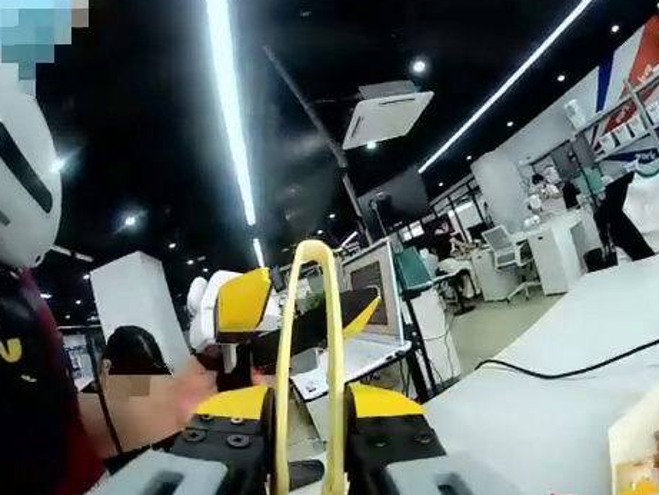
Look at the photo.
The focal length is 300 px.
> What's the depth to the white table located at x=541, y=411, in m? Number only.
0.322
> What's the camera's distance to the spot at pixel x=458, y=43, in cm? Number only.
247.8
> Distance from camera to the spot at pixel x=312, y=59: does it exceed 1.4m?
Yes
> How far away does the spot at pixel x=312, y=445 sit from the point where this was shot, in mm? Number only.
1833
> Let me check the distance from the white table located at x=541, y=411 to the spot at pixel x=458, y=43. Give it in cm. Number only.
342.4
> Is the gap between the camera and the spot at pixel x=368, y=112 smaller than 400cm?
Yes
